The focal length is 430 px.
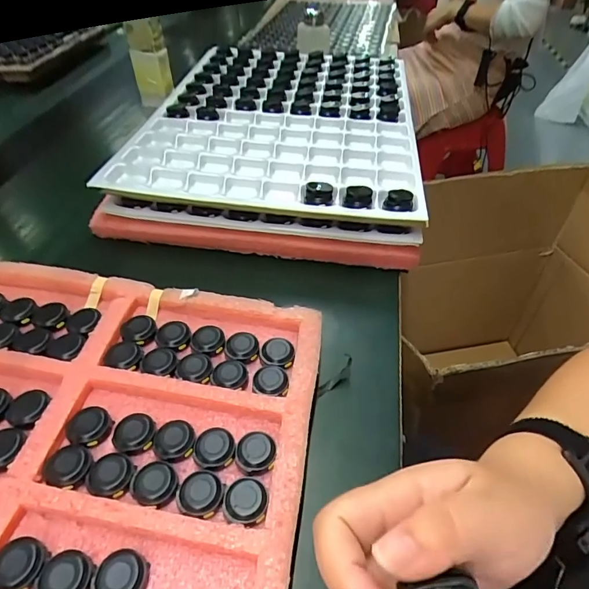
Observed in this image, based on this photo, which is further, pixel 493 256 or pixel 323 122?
pixel 493 256

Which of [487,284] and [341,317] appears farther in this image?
[487,284]

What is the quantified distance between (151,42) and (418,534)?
2.213 feet

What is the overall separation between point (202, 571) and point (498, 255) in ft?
3.01

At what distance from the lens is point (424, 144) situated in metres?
1.27

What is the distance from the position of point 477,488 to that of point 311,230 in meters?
0.32

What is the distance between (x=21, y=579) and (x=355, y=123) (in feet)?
1.86

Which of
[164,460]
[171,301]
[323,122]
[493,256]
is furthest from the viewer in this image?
[493,256]

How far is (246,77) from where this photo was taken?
689 millimetres

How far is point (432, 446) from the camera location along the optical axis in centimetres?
56.4

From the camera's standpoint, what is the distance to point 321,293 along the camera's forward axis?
47.4cm

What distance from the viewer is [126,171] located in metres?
0.49

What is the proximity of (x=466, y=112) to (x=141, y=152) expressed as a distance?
1.03 m

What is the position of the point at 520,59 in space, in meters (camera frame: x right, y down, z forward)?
(0.609, -0.632, 1.162)

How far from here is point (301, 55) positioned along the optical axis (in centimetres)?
74.6

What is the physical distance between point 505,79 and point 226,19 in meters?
1.51

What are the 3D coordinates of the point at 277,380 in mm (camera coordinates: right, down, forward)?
(-13, 70, 349)

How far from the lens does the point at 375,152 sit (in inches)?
20.63

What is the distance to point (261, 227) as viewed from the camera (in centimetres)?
47.0

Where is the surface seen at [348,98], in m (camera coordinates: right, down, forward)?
(0.078, -0.285, 0.627)

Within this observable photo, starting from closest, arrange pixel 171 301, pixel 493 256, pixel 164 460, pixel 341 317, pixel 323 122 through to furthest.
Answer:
1. pixel 164 460
2. pixel 171 301
3. pixel 341 317
4. pixel 323 122
5. pixel 493 256

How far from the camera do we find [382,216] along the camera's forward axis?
446 mm
